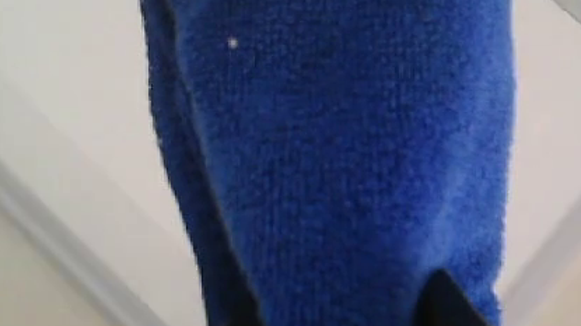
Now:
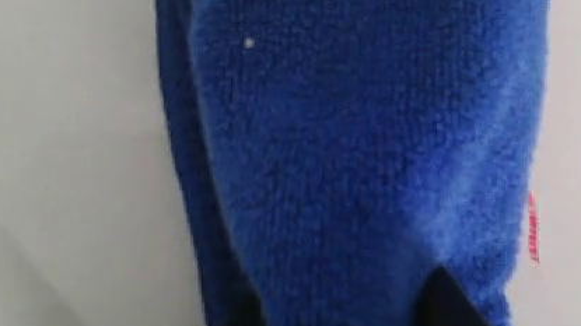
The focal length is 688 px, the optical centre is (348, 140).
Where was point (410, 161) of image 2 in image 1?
moved
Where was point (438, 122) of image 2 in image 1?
moved
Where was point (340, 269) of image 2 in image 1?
moved
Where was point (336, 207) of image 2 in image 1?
moved
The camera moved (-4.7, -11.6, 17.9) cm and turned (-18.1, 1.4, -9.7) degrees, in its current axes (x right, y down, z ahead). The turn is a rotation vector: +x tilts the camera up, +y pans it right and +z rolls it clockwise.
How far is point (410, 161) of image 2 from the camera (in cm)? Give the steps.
In image 1: it moved, so can't triangulate
Estimated depth ≈ 9.3 cm
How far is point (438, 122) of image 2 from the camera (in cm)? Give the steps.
In image 1: it moved, so can't triangulate
Estimated depth ≈ 9.6 cm
